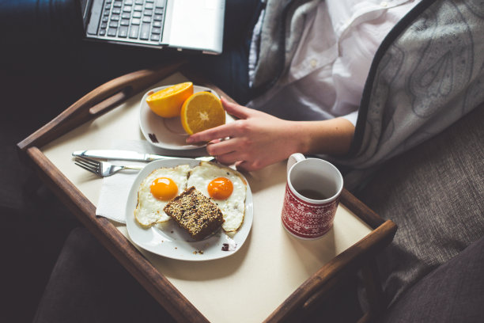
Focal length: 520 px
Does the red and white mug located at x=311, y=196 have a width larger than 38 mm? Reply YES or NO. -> YES
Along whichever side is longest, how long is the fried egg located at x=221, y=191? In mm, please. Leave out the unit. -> 110
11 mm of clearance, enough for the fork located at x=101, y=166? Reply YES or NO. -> NO
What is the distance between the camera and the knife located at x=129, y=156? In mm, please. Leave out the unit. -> 824
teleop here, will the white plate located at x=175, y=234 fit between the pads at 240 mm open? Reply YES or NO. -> YES
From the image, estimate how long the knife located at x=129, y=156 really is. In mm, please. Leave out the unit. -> 227
